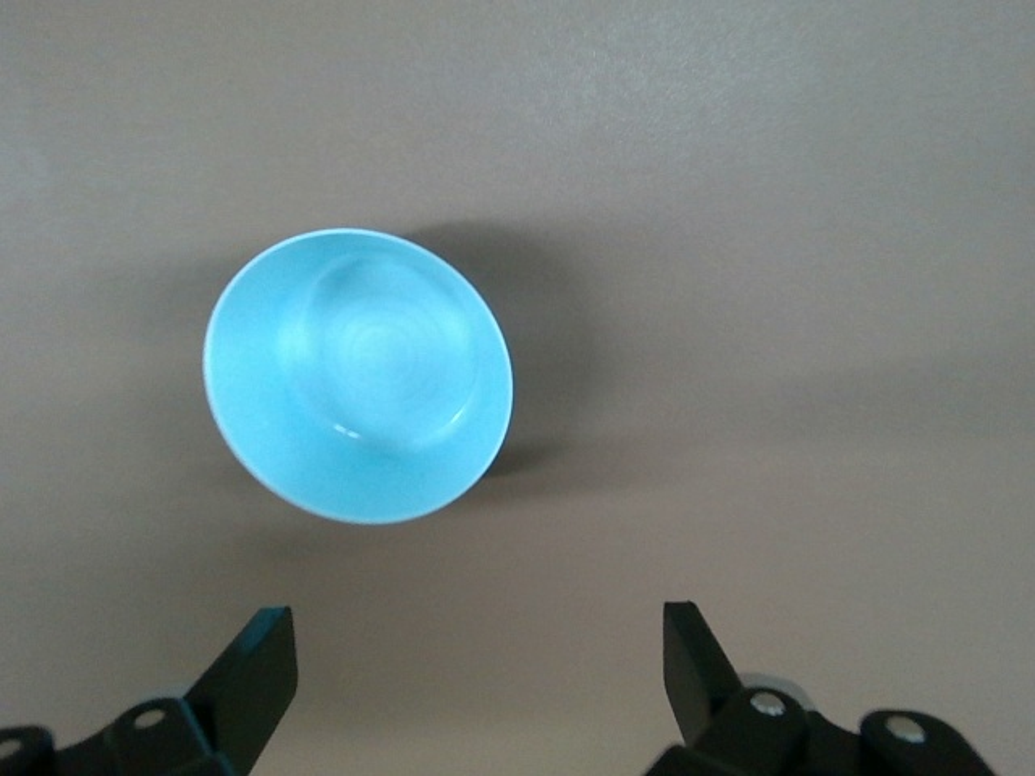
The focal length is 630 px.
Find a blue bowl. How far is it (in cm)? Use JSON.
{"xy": [361, 380], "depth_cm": 29.9}
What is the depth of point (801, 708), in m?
0.103
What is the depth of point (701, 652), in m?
0.123
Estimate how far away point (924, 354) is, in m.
0.285
